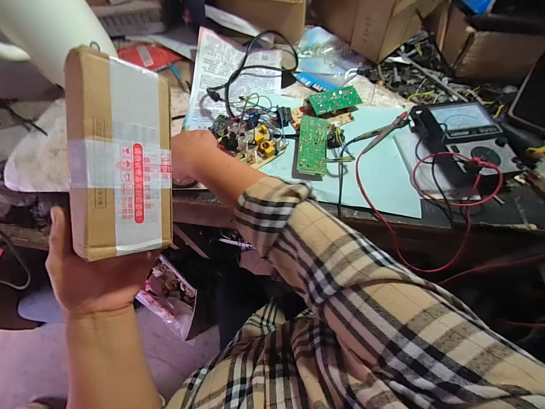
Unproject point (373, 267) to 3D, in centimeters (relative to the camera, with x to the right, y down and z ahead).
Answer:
(8.9, 5.5, 20.3)

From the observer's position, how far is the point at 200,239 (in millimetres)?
973

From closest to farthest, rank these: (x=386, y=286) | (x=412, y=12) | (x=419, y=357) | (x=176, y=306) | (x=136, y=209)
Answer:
(x=419, y=357), (x=386, y=286), (x=136, y=209), (x=412, y=12), (x=176, y=306)

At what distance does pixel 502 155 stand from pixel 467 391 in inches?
16.20

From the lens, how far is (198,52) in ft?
1.763

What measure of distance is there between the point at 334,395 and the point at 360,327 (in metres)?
0.065

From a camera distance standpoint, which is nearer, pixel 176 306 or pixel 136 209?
pixel 136 209

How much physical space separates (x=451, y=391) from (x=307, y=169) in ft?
1.077

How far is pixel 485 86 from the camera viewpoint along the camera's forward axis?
473mm

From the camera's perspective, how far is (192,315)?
2.998 feet

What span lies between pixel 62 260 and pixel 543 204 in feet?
2.302

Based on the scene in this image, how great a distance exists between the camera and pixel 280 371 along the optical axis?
0.256m

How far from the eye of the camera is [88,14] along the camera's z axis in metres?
0.480

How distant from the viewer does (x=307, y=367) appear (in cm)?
23.4

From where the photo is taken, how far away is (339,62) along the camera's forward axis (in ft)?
1.813

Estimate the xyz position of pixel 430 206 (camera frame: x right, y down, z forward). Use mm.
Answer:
(273, 3, 397)

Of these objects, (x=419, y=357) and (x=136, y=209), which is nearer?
(x=419, y=357)

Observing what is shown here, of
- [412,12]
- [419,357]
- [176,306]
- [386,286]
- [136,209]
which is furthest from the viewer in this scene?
[176,306]

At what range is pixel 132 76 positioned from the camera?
22.0cm

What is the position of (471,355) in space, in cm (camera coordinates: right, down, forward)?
(12.8, 9.8, 14.8)

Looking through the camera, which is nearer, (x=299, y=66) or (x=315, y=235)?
(x=315, y=235)

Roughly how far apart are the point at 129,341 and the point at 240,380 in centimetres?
13.8

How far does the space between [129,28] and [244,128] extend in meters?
0.491
